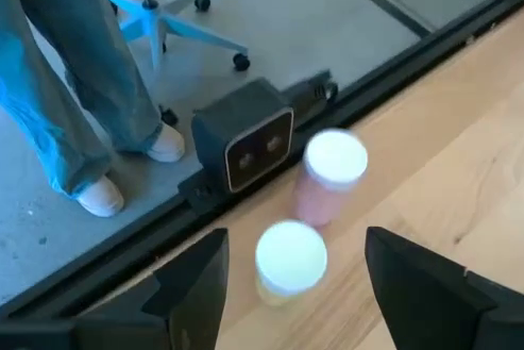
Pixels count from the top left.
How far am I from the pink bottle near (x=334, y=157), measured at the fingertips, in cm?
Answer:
5.1 centimetres
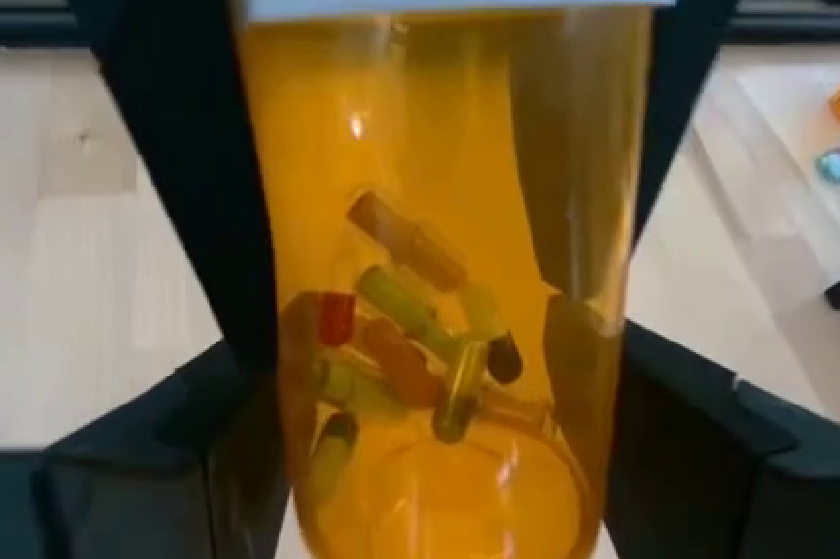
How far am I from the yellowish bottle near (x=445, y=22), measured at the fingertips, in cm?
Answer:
6.7 centimetres
